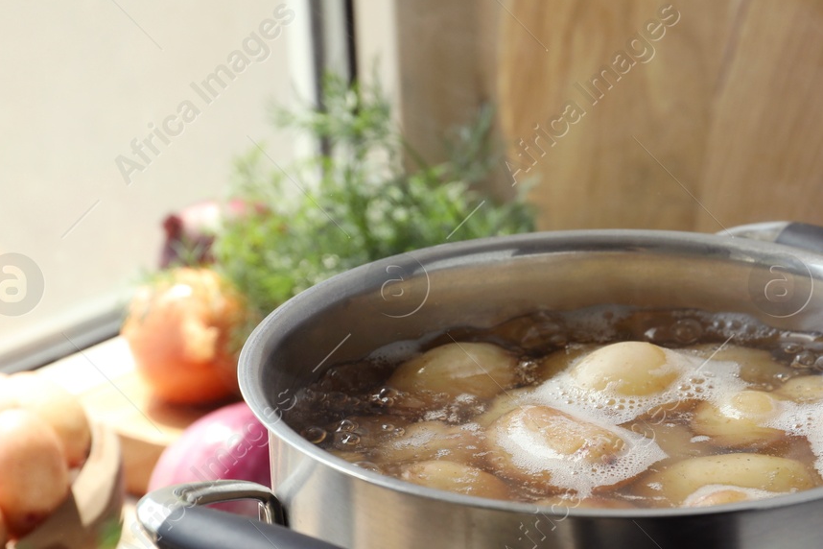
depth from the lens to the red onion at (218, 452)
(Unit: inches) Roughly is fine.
Approx. 37 inches.
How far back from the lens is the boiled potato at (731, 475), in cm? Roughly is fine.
Approx. 65 centimetres.
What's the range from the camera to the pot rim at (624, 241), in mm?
Approx. 711 millimetres.
